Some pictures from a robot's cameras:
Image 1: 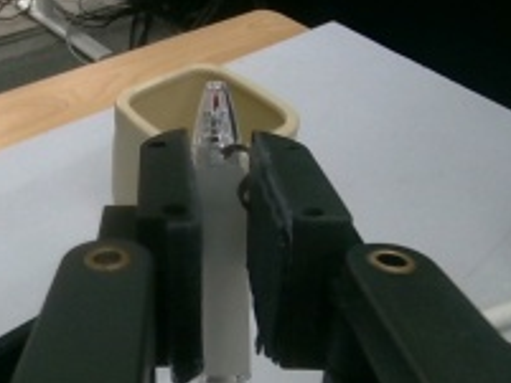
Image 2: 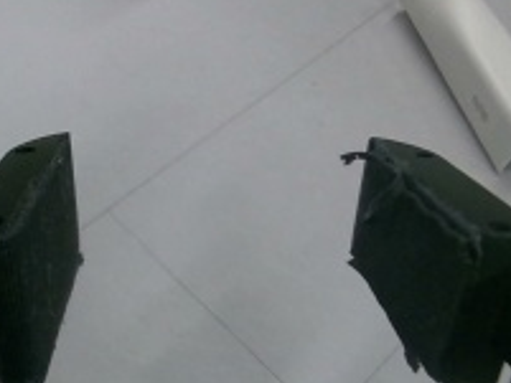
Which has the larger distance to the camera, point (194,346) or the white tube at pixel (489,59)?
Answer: white tube at pixel (489,59)
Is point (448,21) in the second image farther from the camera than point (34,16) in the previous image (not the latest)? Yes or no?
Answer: No.
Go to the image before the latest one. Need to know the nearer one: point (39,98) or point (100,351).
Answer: point (100,351)
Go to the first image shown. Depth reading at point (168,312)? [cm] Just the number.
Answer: 8.5
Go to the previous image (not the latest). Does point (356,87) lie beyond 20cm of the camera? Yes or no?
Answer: Yes.
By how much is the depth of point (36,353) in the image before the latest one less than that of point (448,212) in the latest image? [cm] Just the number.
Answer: 3.3
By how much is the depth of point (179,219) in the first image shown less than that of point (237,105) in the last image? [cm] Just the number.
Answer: 12.2
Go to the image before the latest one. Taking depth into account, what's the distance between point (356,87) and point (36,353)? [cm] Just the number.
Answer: 54.0
